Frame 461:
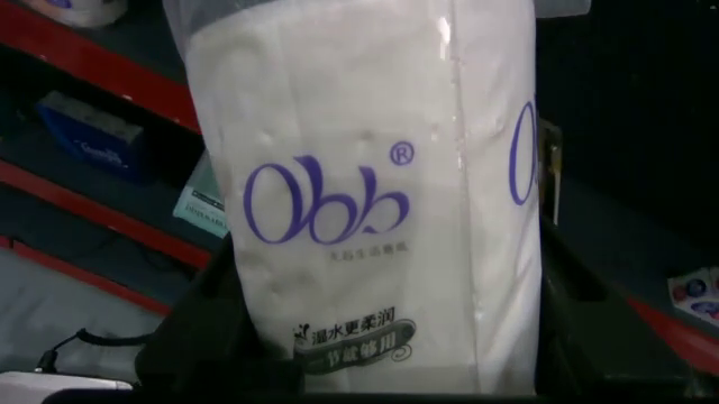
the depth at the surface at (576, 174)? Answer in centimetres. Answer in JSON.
{"estimate_cm": 54.9}
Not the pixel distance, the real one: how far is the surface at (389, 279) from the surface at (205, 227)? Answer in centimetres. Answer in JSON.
{"estimate_cm": 69.1}
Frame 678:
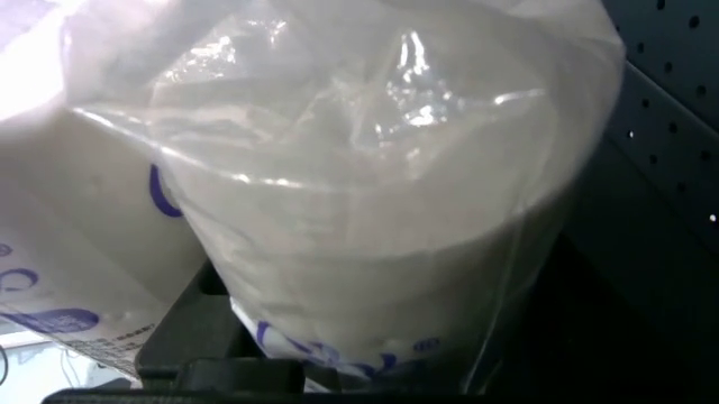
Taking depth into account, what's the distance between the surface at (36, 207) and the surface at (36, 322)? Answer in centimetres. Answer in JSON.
{"estimate_cm": 4.8}
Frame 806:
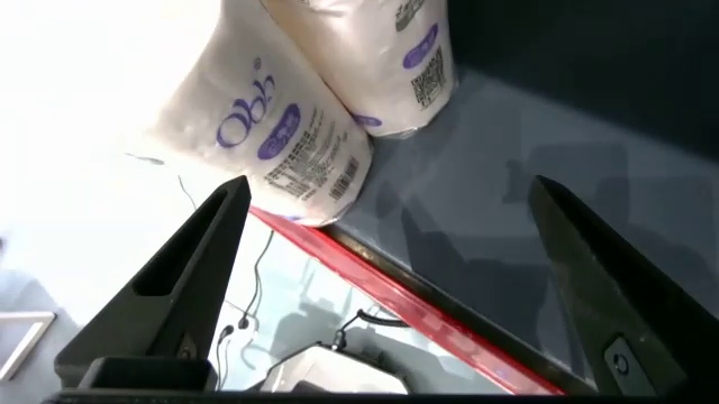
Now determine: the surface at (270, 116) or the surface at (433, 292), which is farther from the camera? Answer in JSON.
{"estimate": "surface at (433, 292)"}
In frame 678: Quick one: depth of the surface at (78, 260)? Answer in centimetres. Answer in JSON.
{"estimate_cm": 8.9}
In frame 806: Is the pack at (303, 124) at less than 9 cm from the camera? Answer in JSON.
{"estimate": false}
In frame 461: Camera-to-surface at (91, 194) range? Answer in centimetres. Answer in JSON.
{"estimate_cm": 68.0}
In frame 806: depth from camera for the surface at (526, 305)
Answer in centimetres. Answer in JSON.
{"estimate_cm": 20.4}
